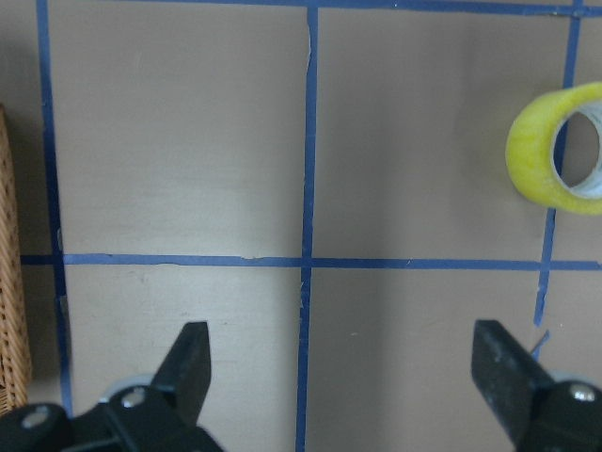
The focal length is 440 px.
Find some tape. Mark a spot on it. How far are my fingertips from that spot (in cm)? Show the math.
Where the fingertips would meet: pixel (340, 331), depth ≈ 15.9 cm
Tape: pixel (536, 127), depth ≈ 37.9 cm
Ahead = object depth - fingertip depth = 37.9 - 15.9 = 22.0 cm
Right of the fingertips ≈ 18.5 cm
Down from the fingertips ≈ -12.2 cm
Total distance = √(ahead² + right² + down²) = √(22.0² + 18.5² + (-12.2)²) = 31.2 cm
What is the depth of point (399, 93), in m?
0.406
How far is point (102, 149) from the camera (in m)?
0.406
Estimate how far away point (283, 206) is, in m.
0.421
